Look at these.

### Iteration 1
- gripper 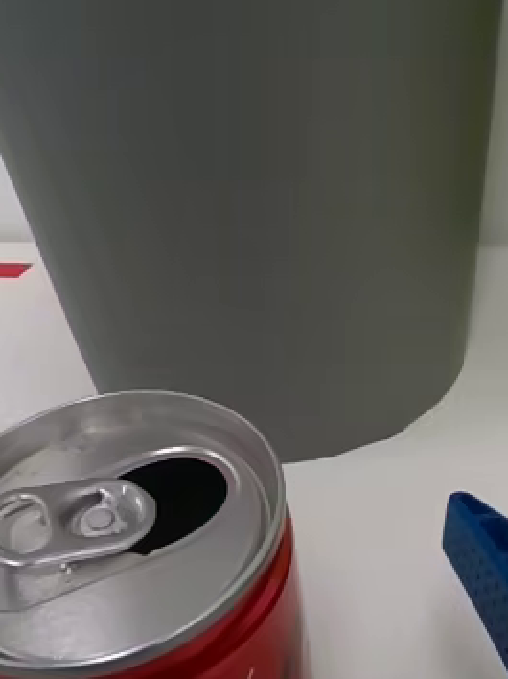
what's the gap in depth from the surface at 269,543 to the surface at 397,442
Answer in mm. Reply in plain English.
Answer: 175 millimeters, approximately.
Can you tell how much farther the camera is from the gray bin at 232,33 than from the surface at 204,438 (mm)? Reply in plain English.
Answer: Something like 60 millimeters.
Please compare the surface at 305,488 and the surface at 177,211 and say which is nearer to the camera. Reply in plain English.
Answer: The surface at 177,211 is closer to the camera.
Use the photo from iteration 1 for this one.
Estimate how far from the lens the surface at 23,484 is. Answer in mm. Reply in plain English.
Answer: About 115 millimeters.

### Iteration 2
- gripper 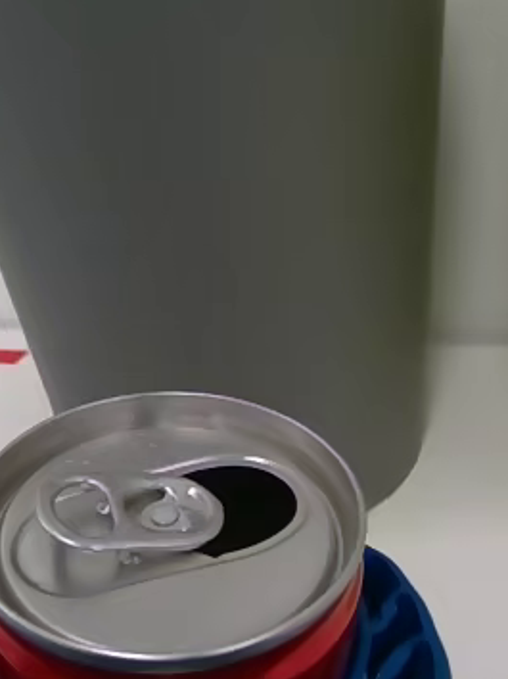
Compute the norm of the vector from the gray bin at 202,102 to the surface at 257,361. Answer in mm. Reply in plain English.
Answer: Just about 87 millimeters.
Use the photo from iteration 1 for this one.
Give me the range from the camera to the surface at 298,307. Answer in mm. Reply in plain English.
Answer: Approximately 232 millimeters.
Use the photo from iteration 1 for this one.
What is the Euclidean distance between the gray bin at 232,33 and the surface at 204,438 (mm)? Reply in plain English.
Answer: approx 108 millimeters
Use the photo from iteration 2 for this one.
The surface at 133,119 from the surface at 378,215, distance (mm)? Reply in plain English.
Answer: Just about 87 millimeters.
